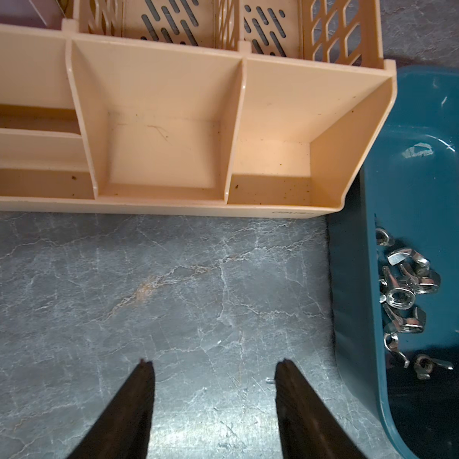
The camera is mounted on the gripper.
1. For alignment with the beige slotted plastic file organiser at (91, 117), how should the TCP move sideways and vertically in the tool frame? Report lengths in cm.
The lateral and vertical move bringing the gripper in line with the beige slotted plastic file organiser is 6.8 centimetres to the left and 7.5 centimetres up.
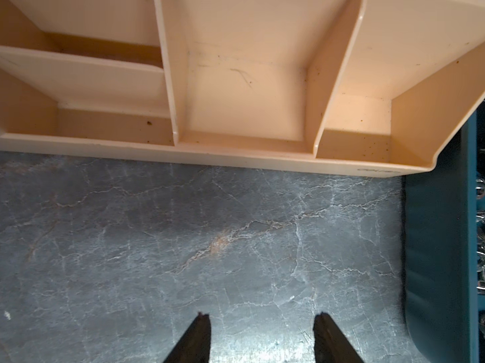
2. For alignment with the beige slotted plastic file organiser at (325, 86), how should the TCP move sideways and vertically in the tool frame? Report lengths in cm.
The lateral and vertical move bringing the gripper in line with the beige slotted plastic file organiser is 3.4 centimetres to the right and 8.3 centimetres up.
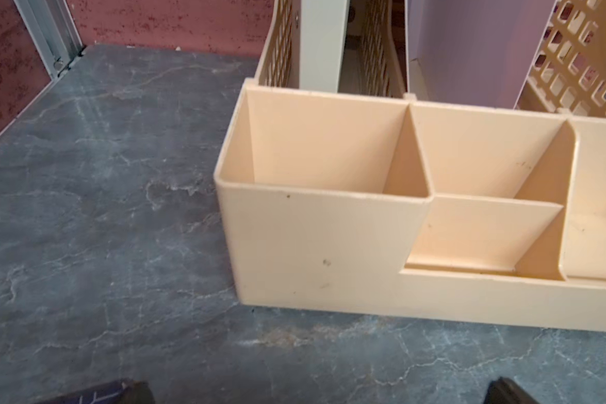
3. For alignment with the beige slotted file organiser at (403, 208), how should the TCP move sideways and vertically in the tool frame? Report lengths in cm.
The lateral and vertical move bringing the gripper in line with the beige slotted file organiser at (403, 208) is 3.2 centimetres to the right and 2.5 centimetres up.
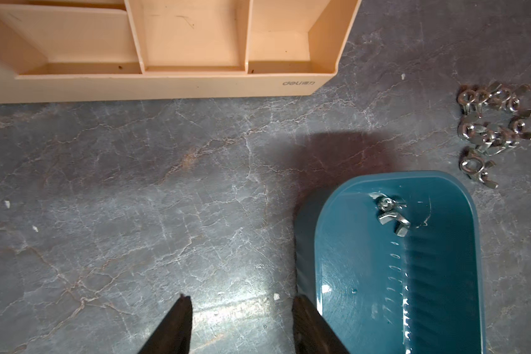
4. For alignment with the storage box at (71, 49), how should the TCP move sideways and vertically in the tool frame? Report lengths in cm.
The lateral and vertical move bringing the gripper in line with the storage box at (71, 49) is 13.3 centimetres to the left and 10.3 centimetres up.
